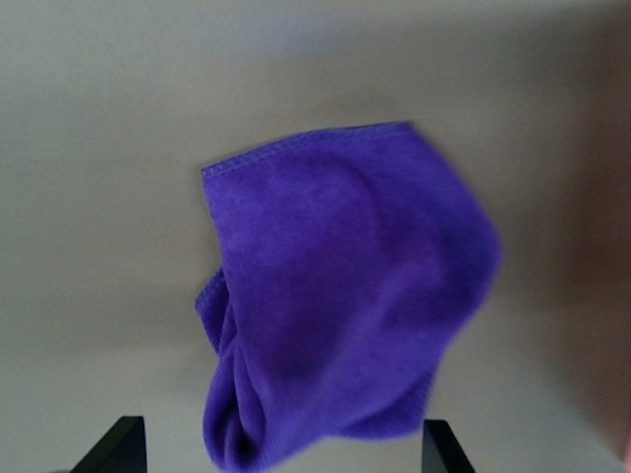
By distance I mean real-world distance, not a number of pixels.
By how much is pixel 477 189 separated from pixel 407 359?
0.303ft

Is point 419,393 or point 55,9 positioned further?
point 419,393

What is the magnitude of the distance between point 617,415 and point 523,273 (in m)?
0.13

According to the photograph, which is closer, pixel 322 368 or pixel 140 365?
pixel 322 368

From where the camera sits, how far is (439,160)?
206mm

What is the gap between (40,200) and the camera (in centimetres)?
21.4

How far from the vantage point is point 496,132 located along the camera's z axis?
0.669 ft

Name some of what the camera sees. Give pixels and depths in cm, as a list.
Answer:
- purple cloth (342, 298): 21.7 cm

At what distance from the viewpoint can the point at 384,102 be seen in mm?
198

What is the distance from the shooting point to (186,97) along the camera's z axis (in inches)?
7.68

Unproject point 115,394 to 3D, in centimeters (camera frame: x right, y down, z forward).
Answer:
(-11.5, 9.1, 26.6)

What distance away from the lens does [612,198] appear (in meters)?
0.22

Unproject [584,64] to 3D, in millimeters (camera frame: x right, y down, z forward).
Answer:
(109, -70, 192)

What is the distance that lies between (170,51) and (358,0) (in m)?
0.07

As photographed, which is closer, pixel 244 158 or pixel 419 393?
pixel 244 158

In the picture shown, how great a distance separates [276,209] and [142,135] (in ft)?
0.21

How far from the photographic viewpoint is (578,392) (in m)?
0.27

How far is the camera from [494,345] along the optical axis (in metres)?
0.26
